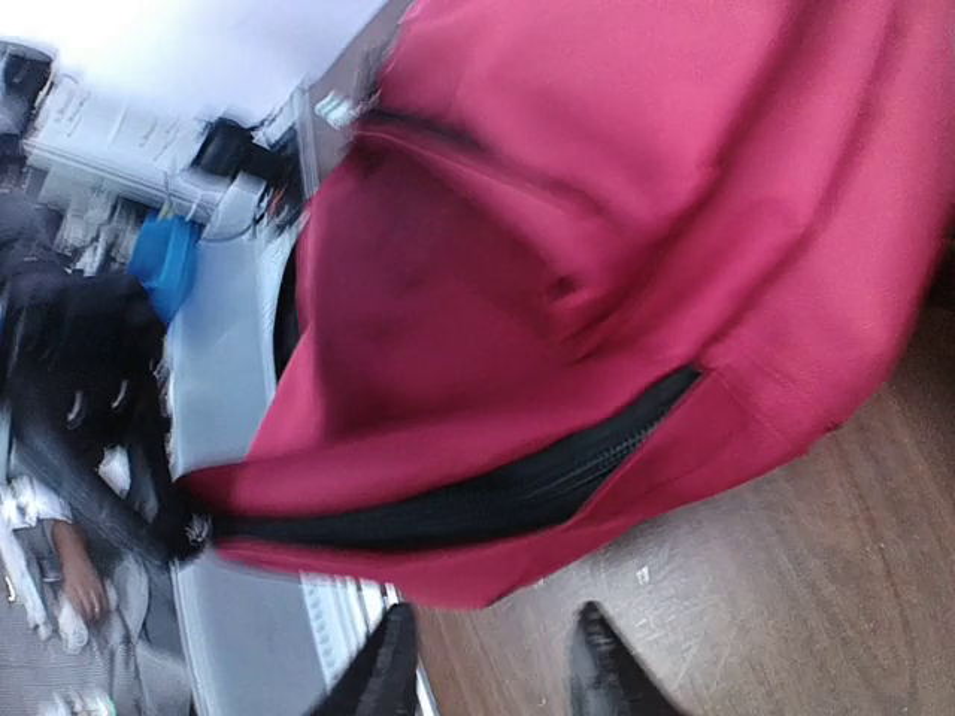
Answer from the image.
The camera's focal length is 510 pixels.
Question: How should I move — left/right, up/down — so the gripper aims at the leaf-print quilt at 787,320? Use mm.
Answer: The camera can't see the leaf-print quilt from here.

